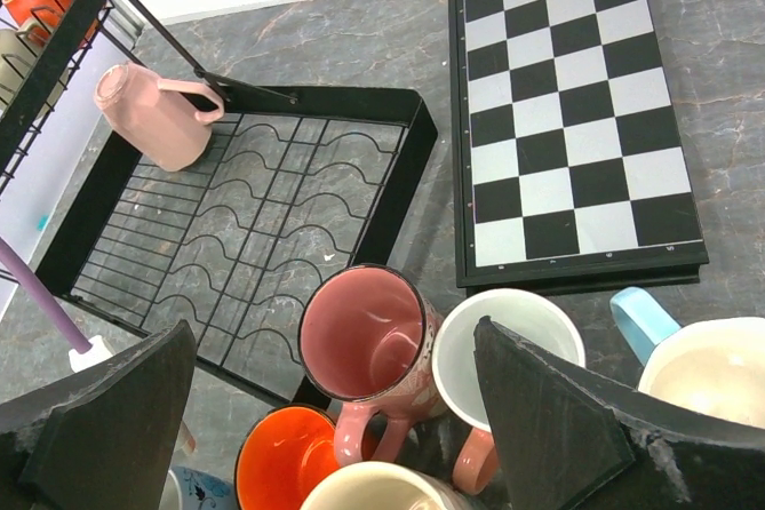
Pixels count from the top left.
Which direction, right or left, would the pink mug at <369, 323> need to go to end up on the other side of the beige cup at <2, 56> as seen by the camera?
left
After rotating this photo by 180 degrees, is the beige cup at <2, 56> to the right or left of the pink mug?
right
